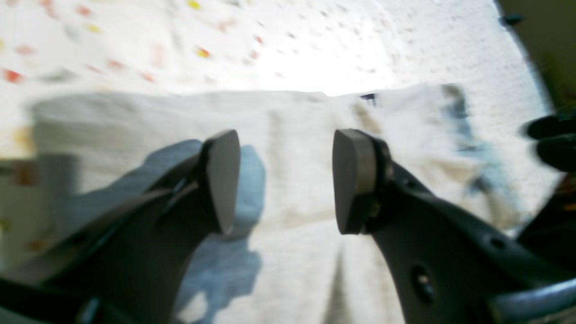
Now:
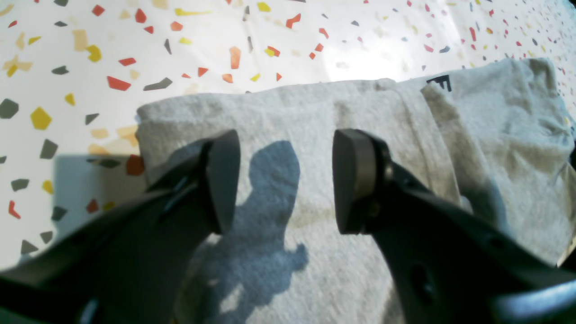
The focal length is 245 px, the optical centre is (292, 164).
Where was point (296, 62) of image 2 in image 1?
[229, 67]
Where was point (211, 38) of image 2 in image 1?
[129, 31]
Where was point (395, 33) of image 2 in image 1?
[329, 49]
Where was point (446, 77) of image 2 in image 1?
[372, 95]
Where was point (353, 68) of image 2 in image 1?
[288, 79]
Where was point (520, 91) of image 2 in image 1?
[433, 113]
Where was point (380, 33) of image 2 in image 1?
[315, 47]
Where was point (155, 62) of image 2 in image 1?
[52, 50]
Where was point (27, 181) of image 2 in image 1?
out of view
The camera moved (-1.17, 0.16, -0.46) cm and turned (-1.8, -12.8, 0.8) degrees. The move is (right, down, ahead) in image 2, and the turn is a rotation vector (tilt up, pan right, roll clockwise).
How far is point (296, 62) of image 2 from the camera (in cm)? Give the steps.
Match in image 1: (229, 67)
Lens distortion: small
With the camera's turn undone = (229, 67) rotated by (1.8, 12.8, -0.8) degrees = (283, 62)
Shift in x = 283 - 296 = -13 px
Pixels from centre = 283 - 292 = -9 px
Depth = (focal length * move right - pixels from centre * move ahead) / shift = (245 * (-1.17) - (-9) * (-0.46)) / (-13) = (-286.65 - 4.14) / (-13) = -290.79 / (-13) = 22.4 cm
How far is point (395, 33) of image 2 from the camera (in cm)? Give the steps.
Match in image 1: (329, 49)
Lens distortion: small
With the camera's turn undone = (329, 49) rotated by (1.8, 12.8, -0.8) degrees = (387, 31)
Shift in x = 387 - 395 = -8 px, too small to triangulate
Depth: about 26.6 cm
